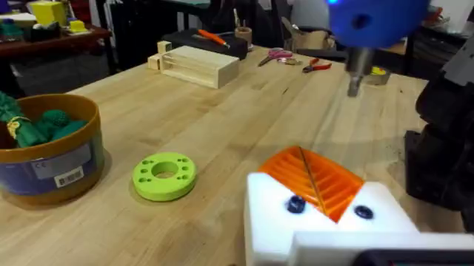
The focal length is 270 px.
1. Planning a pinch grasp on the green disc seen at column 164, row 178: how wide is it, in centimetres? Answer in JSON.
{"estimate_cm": 8.5}
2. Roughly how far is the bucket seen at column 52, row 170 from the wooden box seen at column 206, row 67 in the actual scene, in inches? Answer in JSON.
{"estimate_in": 17.5}
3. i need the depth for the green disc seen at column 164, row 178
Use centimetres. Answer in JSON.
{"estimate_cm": 39.4}
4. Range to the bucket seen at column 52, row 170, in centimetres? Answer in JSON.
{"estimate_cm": 31.1}
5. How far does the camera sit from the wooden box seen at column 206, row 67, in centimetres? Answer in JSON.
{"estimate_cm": 67.5}
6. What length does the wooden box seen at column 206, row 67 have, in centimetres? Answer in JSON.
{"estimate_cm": 21.3}
